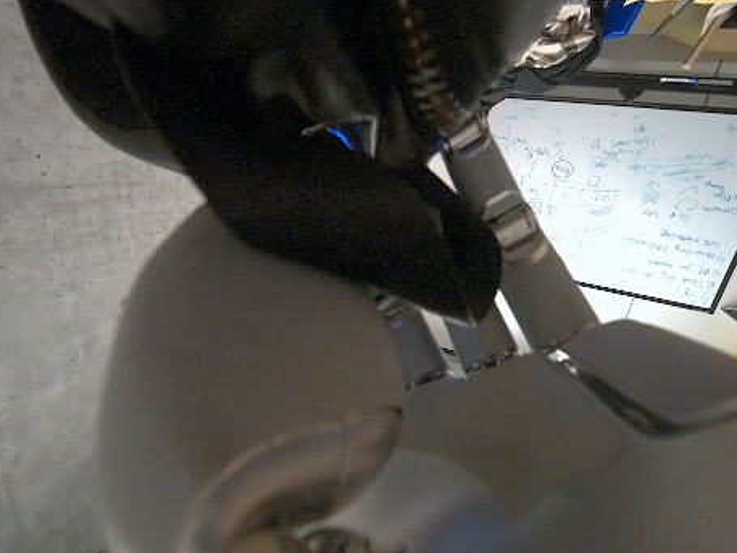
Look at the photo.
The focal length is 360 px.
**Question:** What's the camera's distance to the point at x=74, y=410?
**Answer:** I'd say 0.96 m.

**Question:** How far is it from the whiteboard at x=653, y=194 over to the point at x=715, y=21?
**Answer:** 0.66 m

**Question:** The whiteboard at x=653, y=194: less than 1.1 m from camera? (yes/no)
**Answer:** No.

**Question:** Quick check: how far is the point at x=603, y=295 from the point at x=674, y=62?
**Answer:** approx 1.07 m

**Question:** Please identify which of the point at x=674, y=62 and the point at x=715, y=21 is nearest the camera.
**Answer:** Going with the point at x=715, y=21.

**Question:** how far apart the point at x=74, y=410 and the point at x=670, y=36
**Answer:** That's roughly 2.35 m.

